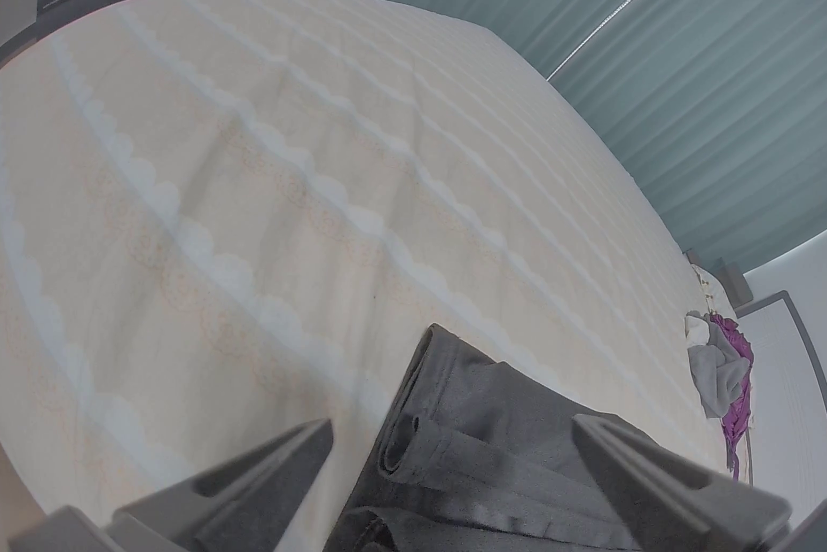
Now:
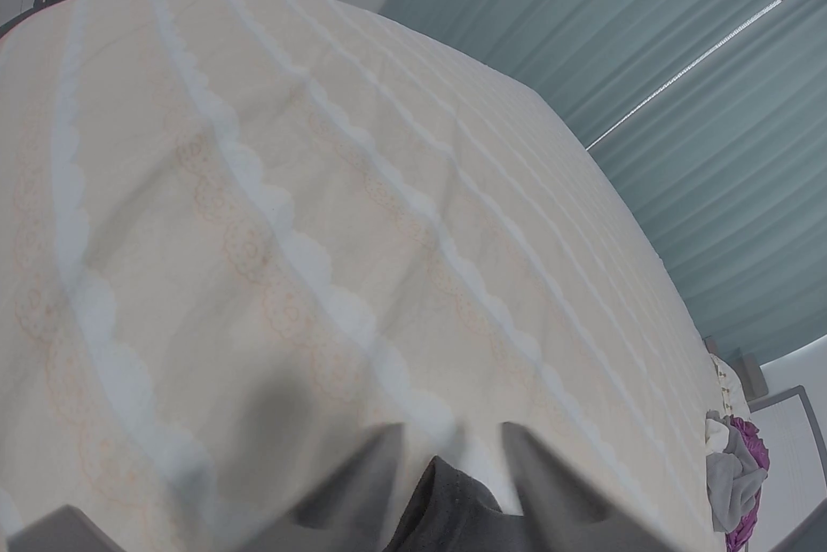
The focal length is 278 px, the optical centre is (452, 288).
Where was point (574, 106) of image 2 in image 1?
[530, 37]
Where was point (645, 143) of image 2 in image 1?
[605, 66]
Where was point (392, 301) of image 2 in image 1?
[391, 210]
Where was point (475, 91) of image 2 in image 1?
[426, 42]
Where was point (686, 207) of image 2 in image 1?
[654, 124]
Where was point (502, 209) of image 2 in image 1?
[463, 141]
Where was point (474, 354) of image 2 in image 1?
[454, 242]
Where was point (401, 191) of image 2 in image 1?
[382, 138]
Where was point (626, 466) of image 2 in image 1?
[597, 334]
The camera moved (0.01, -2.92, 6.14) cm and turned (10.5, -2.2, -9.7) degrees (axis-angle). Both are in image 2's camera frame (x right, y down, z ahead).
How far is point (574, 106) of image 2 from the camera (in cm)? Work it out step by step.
In image 1: (530, 37)
Lens distortion: too large to triangulate
Estimated depth ≈ 117.4 cm
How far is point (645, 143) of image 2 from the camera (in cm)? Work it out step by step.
In image 1: (605, 66)
Lens distortion: too large to triangulate
Estimated depth ≈ 107.8 cm
